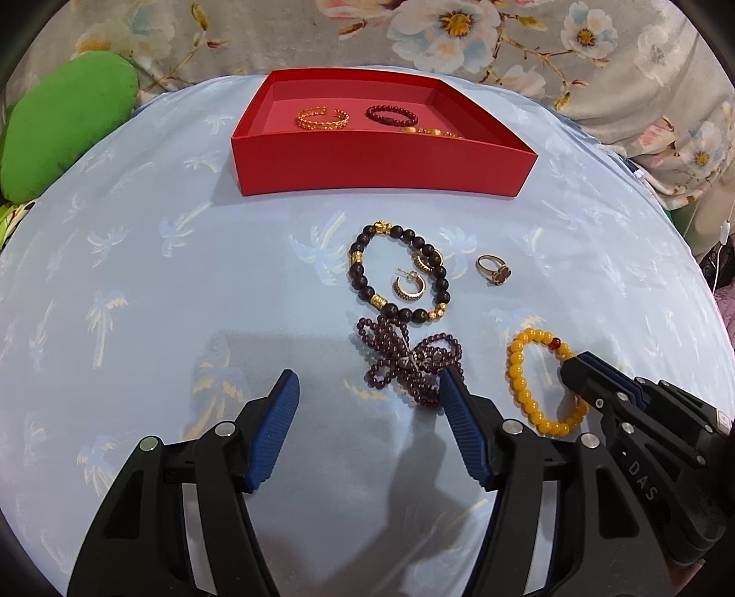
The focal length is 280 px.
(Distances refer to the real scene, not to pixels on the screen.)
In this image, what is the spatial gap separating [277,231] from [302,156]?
5.3 cm

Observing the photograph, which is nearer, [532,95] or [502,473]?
[502,473]

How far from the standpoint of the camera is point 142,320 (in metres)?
0.125

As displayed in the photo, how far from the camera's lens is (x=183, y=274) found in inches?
5.69

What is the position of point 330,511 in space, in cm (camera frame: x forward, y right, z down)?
(9.4, -1.6, 9.0)

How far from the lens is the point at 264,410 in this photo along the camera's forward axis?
0.085 metres

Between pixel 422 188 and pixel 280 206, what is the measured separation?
109mm

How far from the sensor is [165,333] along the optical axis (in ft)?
0.407

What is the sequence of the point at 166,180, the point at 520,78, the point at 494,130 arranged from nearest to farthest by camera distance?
1. the point at 166,180
2. the point at 494,130
3. the point at 520,78

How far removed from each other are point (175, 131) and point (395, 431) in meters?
0.382

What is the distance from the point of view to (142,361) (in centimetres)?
11.3

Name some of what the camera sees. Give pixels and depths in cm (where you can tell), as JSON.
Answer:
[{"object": "green cushion", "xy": [60, 133]}, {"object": "blue palm-print cloth", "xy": [137, 299], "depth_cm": 13.1}, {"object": "floral fabric", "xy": [321, 41]}, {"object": "yellow bead bracelet", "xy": [528, 385]}, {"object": "red box", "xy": [381, 169], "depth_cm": 18.6}]

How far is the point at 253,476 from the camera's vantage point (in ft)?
0.200

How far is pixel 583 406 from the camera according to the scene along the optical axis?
0.411 ft

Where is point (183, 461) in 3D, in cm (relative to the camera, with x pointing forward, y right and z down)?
(6.0, -5.5, 4.9)

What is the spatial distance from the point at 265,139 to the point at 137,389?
0.535ft

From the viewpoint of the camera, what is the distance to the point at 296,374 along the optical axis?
12.6cm

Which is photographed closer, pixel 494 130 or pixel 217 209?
pixel 217 209
